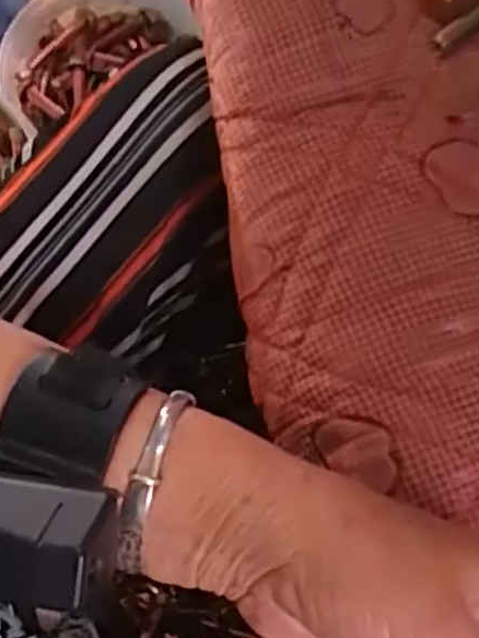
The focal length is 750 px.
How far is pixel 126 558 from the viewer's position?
233mm

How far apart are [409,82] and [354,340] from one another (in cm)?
12.6

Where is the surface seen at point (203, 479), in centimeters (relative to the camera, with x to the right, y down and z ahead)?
(-1.0, 4.8, 22.3)

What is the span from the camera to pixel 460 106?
1.097ft

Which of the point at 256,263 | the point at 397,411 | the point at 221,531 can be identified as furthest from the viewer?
the point at 256,263

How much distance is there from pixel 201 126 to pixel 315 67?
0.068 meters

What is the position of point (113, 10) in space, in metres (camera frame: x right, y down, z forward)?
(-0.120, -0.297, 0.746)

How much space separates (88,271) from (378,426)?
170 mm

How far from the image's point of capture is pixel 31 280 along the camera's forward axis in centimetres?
36.9

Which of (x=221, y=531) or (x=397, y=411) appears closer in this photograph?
(x=221, y=531)

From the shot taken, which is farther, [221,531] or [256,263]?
[256,263]

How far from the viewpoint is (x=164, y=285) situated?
39.5 cm

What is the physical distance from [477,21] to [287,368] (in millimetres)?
187

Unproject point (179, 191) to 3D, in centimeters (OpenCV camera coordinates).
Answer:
(-2.9, -6.4, 38.5)

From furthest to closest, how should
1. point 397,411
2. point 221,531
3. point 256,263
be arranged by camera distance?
point 256,263
point 397,411
point 221,531

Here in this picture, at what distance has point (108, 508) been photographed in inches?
7.80

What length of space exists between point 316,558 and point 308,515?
0.50 inches

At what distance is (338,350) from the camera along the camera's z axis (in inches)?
11.82

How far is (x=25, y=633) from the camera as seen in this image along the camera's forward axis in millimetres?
314

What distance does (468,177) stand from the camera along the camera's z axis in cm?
31.7

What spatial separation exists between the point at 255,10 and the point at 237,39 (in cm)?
1.6

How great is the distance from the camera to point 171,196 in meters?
0.384
